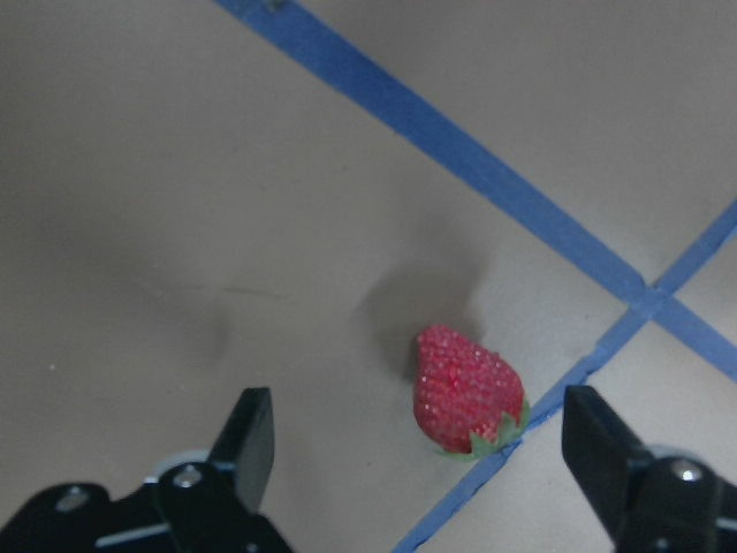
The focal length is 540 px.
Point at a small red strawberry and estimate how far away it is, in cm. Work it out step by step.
Location: (472, 409)
Edges: (418, 350), (509, 441)
Size in pixels = sqrt((509 - 418)^2 + (441 - 350)^2) = 129 px
Physical size: about 3.5 cm
Depth = focal length * physical size / size in pixels = 540 * 3.5 / 129 = 14.7 cm
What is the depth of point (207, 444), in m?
0.17
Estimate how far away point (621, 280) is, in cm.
16.5
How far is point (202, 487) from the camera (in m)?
0.10
